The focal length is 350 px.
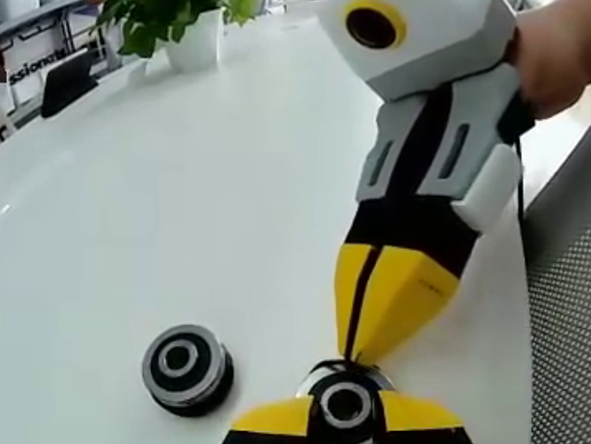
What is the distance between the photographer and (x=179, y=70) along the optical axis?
0.731 metres

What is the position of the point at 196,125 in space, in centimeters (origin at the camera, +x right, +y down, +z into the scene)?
(-12.8, -12.1, 42.2)

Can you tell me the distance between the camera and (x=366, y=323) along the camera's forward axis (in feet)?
0.396

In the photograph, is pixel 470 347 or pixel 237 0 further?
pixel 237 0

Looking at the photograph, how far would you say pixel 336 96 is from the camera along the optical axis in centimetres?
42.4

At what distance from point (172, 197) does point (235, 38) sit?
0.934 metres

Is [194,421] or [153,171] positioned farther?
[153,171]

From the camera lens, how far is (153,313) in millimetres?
193

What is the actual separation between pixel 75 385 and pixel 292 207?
0.618 feet

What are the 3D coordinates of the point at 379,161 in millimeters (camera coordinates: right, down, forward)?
(40, -29, 163)

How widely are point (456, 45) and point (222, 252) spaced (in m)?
0.178

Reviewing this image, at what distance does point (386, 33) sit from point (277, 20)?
1437mm

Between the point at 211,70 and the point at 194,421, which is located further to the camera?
the point at 211,70

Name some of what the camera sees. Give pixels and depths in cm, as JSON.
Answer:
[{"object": "metal wheel", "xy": [345, 401], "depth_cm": 12.6}]

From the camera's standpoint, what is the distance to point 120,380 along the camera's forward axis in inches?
6.30

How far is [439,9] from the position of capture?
110 millimetres

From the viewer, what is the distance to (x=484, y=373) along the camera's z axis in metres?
0.131

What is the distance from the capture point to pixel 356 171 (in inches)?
10.84
